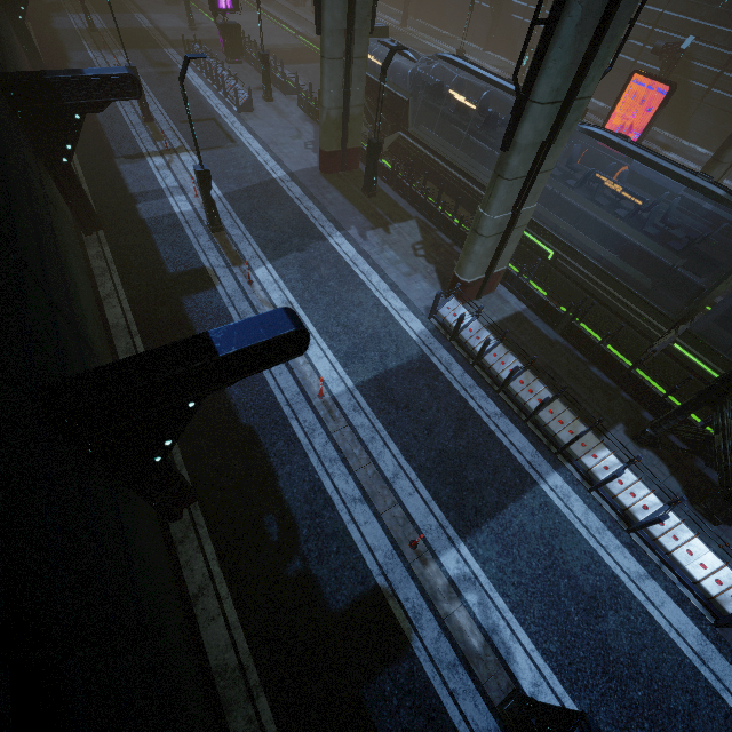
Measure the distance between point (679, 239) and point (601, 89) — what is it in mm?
28566

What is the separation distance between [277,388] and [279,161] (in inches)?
559

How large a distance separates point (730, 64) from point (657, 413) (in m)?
29.3

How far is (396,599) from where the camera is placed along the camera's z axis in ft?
26.2

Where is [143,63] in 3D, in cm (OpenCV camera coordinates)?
(-1558, -2119, 2564)

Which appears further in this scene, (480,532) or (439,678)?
(480,532)

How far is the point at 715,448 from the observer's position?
9258 mm

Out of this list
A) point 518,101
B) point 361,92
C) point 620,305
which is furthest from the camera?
point 361,92

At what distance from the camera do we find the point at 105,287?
12602mm

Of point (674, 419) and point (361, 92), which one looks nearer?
point (674, 419)

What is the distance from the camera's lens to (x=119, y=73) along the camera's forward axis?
11.4 m

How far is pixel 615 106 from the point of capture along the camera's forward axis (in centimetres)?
2031

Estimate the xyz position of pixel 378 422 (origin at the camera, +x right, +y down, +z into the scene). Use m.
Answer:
(0.35, 1.63, 10.55)

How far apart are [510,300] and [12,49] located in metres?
24.9

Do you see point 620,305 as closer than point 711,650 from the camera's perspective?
No

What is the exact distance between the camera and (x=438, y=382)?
11641mm

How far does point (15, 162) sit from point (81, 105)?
15.4 feet

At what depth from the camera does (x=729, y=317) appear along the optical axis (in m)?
12.3

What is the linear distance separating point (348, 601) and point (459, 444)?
4857 mm

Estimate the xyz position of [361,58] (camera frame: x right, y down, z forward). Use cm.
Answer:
(-17, -1319, 1572)

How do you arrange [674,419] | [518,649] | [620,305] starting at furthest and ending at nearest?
[620,305]
[674,419]
[518,649]

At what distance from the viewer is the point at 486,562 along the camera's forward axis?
863 cm

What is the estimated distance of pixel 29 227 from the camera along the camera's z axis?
293 inches
